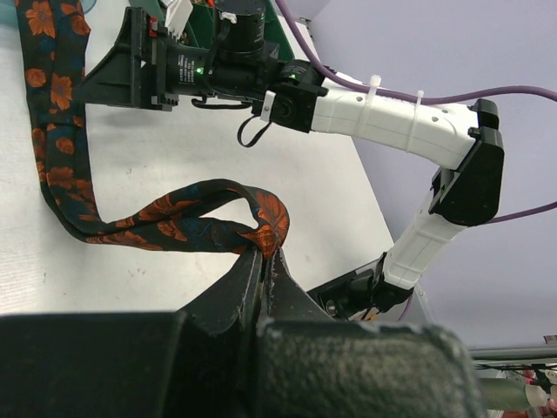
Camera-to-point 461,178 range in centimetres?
around 37.9 centimetres
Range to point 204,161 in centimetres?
around 59.2 centimetres
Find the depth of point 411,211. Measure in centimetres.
around 92.5 centimetres
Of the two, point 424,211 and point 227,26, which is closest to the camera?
point 227,26
